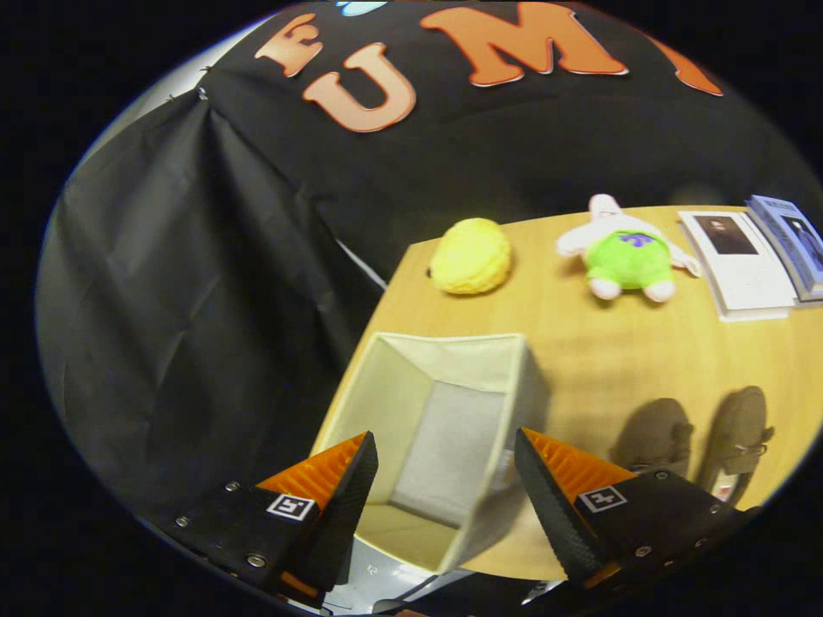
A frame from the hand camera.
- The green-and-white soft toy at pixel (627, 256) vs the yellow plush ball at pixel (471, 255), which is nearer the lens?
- The green-and-white soft toy
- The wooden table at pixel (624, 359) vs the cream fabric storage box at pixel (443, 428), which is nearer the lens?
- The wooden table
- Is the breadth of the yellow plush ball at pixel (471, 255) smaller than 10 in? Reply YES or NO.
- YES
